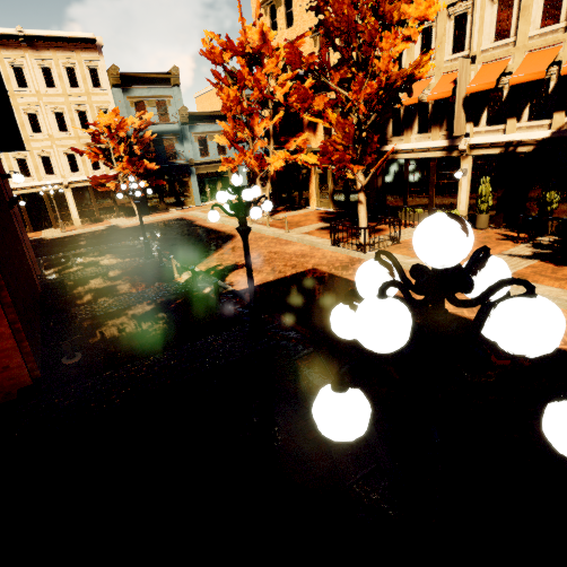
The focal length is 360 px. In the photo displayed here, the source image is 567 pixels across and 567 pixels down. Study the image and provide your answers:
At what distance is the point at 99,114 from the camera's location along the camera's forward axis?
27.1 metres

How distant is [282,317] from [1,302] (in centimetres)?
609

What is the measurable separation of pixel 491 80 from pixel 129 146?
2658 cm

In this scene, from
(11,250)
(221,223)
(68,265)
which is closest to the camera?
(11,250)

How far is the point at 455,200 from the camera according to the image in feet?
57.8

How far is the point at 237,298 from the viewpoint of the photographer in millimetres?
10974

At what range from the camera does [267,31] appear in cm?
1964

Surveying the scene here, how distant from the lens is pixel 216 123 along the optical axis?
3393 centimetres

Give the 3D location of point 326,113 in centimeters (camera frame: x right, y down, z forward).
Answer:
(152, -596, 1294)

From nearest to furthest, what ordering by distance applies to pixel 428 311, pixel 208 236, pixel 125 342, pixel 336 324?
1. pixel 428 311
2. pixel 336 324
3. pixel 125 342
4. pixel 208 236

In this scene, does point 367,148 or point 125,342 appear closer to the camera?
point 125,342

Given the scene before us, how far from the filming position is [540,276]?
10.5 metres

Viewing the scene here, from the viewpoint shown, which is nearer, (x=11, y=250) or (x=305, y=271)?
(x=11, y=250)

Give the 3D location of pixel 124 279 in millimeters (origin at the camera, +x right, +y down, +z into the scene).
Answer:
(-6246, -138, 14066)

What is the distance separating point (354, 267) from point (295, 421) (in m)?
8.34

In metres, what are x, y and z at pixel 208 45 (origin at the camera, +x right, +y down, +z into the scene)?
(-4.30, -13.52, 20.91)

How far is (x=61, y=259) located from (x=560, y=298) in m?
20.7

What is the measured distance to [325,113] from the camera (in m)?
13.8

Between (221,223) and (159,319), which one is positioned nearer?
(159,319)

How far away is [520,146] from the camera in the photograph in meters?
14.6

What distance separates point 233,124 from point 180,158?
12.9m

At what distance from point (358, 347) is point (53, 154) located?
30.3 meters

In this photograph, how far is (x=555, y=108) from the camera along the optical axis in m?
13.4
